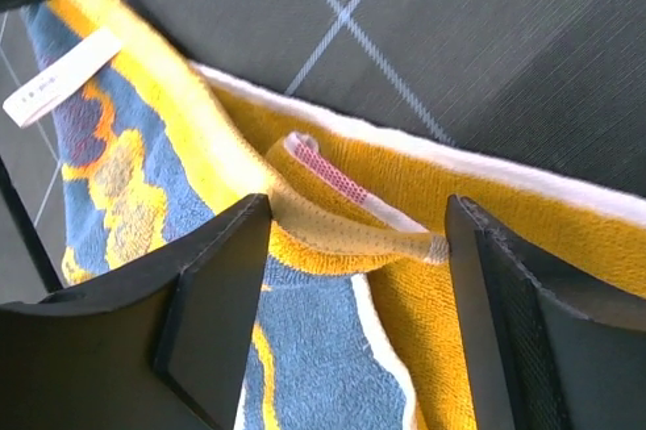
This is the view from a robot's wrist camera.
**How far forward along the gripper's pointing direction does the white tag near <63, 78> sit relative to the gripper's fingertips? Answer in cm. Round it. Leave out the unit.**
9

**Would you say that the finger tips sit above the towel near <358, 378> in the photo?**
yes

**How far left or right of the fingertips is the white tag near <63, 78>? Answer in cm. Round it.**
13 to the left

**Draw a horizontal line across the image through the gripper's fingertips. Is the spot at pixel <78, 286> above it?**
no

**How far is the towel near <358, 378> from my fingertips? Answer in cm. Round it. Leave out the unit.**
6

